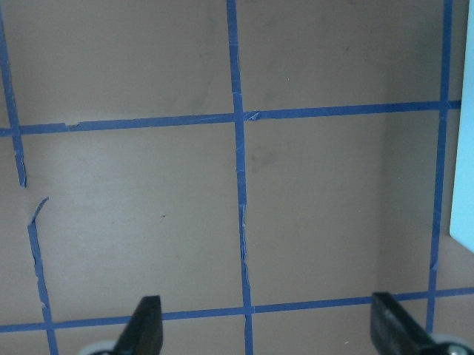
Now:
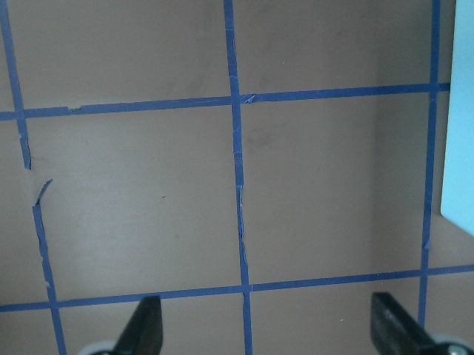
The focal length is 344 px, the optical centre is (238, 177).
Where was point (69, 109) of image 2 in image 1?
[67, 125]
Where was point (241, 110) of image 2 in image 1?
[245, 127]
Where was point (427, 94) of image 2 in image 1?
[437, 112]
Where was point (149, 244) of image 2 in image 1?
[148, 264]
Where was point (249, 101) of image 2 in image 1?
[253, 118]
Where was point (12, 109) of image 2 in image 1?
[7, 126]
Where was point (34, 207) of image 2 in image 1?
[29, 226]
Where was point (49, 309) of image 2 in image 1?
[44, 330]
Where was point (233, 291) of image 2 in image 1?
[235, 313]
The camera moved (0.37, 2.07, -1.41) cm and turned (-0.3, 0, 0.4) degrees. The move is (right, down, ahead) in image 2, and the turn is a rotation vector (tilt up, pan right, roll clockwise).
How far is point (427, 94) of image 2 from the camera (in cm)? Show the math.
In image 1: (437, 112)
Lens distortion: small
Without the rotation = (437, 112) rotated by (0.3, 0, -0.4) degrees = (437, 109)
Shift in y = 109 - 94 = 15 px
Pixels from centre = 109 - 177 = -68 px
Depth = (focal length × move down - pixels from centre × move ahead) / shift = (344 × 2.07 - (-68) × (-1.41)) / 15 = (712.08 - 95.88) / 15 = 616.2 / 15 = 41.1 cm
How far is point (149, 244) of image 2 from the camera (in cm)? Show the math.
In image 1: (148, 264)
Lens distortion: small
Without the rotation = (148, 264) rotated by (0.3, 0, -0.4) degrees = (149, 263)
Shift in y = 263 - 244 = 19 px
Pixels from centre = 263 - 177 = 86 px
Depth = (focal length × move down - pixels from centre × move ahead) / shift = (344 × 2.07 - 86 × (-1.41)) / 19 = (712.08 - (-121.26)) / 19 = 833.34 / 19 = 43.9 cm
